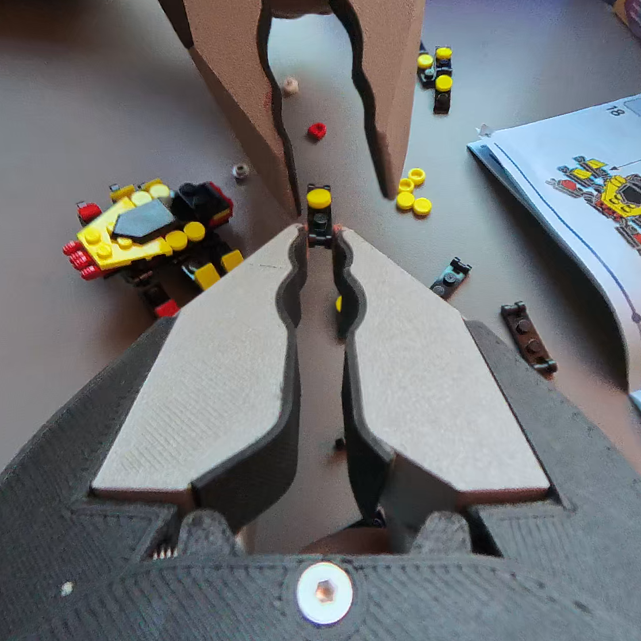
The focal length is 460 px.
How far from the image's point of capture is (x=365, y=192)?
0.209 m

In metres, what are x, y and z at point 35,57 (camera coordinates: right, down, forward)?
(-0.170, -0.159, 0.260)

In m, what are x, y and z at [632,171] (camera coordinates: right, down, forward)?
(0.131, -0.065, 0.189)

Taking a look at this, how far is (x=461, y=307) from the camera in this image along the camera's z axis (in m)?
0.184

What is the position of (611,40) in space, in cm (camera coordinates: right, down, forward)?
(15.9, -15.5, 23.8)

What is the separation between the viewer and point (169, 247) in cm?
17.2

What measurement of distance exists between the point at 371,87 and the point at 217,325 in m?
0.096

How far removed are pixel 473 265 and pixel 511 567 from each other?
0.150m

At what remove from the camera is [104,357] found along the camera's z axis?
7.29 inches

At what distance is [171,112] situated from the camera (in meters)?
0.236

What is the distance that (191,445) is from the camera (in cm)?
7.2

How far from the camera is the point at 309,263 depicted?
19.6cm

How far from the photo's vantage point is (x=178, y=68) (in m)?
0.250

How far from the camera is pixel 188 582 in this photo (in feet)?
0.177
